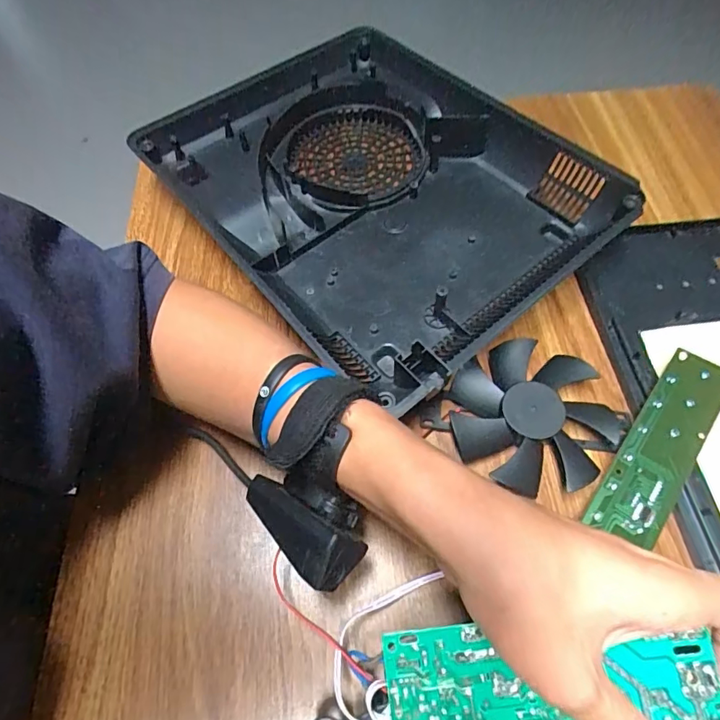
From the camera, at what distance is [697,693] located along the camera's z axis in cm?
21.3

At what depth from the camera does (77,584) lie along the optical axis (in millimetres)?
291

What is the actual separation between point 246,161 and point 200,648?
0.391 m

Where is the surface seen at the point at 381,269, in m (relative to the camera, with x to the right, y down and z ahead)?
(0.018, -0.073, 0.387)

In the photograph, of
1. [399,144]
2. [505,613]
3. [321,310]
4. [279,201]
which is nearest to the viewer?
[505,613]

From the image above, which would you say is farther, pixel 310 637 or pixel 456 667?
pixel 310 637

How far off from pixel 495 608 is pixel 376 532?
12.2 centimetres

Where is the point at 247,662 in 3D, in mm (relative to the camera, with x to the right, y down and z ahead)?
(-64, 170, 272)

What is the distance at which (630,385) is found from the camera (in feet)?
1.141

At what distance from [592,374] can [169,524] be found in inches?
11.67

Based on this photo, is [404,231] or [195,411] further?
[404,231]

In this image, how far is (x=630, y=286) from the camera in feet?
1.261

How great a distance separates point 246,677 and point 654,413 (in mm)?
296

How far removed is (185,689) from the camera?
266 mm

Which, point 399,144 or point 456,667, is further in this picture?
point 399,144

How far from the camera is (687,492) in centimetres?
29.3

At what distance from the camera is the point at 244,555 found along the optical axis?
0.976 feet

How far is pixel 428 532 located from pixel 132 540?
0.206m

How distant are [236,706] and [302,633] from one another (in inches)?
1.90

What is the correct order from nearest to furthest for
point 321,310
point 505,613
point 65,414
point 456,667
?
point 505,613 < point 456,667 < point 65,414 < point 321,310

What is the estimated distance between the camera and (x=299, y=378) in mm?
248

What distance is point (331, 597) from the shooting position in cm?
29.0

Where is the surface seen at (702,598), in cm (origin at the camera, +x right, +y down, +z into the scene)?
(13.9, 9.7, 19.7)
